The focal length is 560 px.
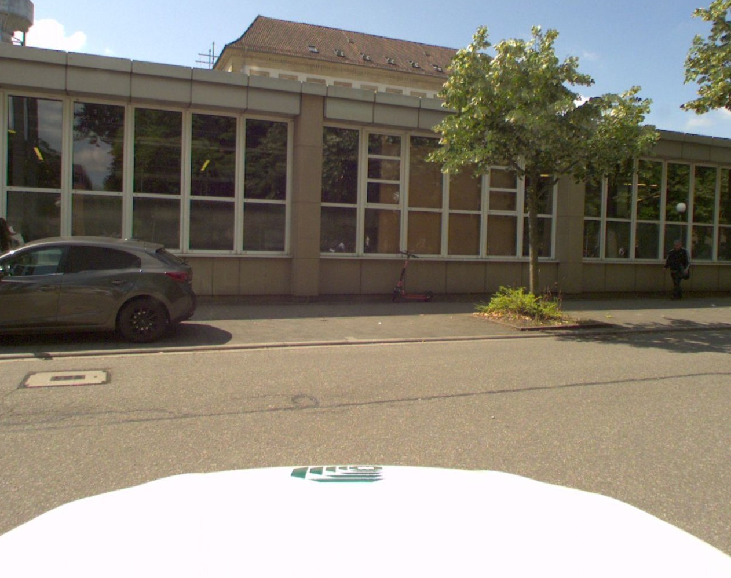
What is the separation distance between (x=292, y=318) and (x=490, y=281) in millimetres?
6487

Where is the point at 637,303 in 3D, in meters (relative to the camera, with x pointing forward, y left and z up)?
(15.66, -7.23, -0.36)

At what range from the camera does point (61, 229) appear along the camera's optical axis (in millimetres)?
10897

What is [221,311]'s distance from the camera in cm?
1107

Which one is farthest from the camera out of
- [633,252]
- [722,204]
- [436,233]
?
[722,204]

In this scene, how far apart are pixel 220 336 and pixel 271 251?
5604 mm

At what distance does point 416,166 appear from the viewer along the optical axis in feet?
46.4

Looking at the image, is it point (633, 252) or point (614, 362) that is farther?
point (633, 252)

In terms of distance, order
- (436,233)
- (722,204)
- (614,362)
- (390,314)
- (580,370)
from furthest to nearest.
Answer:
(722,204), (436,233), (390,314), (614,362), (580,370)

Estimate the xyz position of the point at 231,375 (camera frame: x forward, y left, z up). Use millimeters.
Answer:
(6333, 1526, -960)

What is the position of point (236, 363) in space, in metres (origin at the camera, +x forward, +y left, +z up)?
(6.99, 1.63, -0.91)

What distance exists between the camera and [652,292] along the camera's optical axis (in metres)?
17.4

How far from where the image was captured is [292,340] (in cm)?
857

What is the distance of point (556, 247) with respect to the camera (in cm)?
1591

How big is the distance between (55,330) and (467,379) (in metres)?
5.47

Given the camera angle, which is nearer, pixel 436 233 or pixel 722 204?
pixel 436 233

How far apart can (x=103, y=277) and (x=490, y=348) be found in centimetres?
572

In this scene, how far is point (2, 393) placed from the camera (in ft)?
17.5

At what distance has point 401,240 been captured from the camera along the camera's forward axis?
14.0 m

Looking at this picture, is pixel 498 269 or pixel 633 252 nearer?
pixel 498 269

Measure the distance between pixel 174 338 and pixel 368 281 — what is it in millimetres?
6053

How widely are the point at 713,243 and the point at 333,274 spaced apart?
42.5ft

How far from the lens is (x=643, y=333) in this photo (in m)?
11.1
